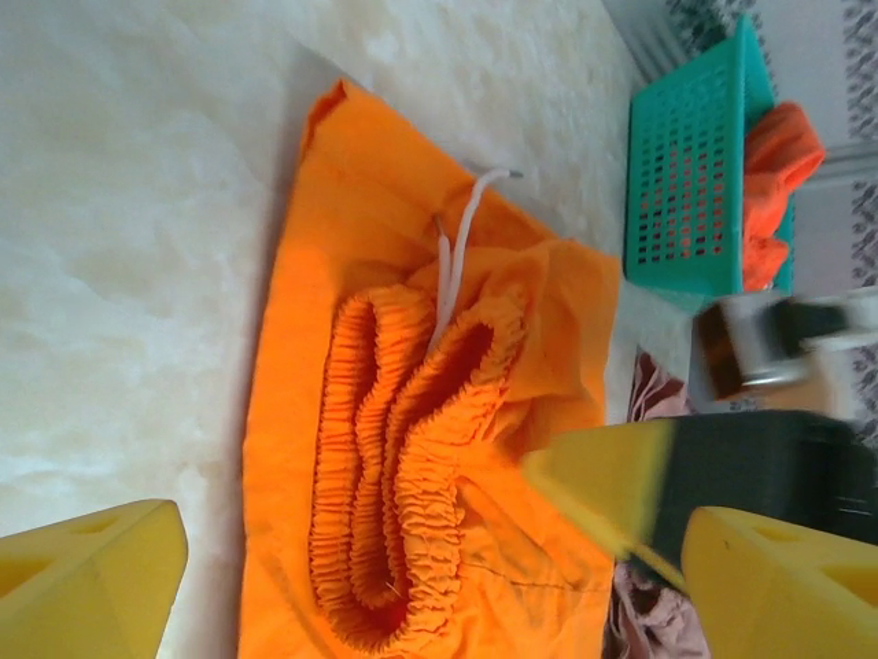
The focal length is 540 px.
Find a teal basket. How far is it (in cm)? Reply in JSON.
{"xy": [693, 117], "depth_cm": 47.3}
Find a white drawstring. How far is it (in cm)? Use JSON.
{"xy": [449, 267], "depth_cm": 24.7}
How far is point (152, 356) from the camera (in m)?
0.180
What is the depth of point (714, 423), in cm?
15.1
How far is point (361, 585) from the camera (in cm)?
21.6
